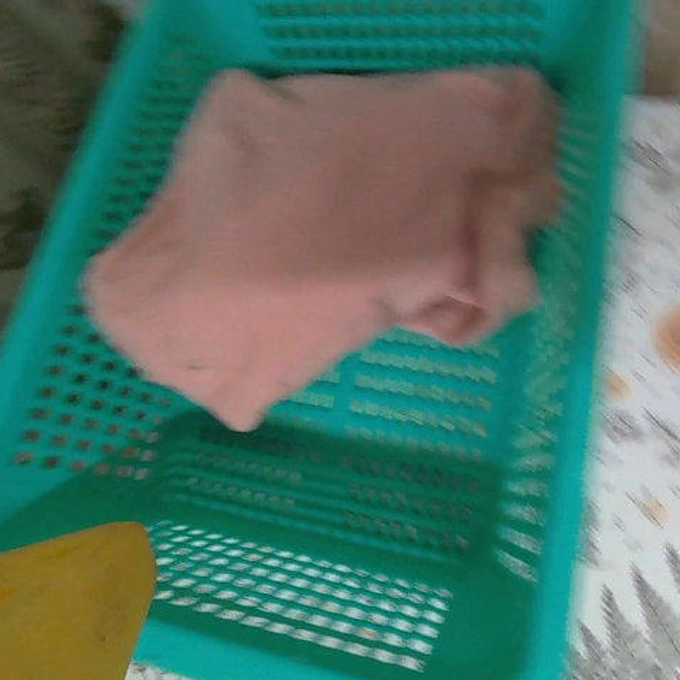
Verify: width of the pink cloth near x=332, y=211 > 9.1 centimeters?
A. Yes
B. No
A
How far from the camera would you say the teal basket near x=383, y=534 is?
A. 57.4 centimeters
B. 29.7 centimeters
B
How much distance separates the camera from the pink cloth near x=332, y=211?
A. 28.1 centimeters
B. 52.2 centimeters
A
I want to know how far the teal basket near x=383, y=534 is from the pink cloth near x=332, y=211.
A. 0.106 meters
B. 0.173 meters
B
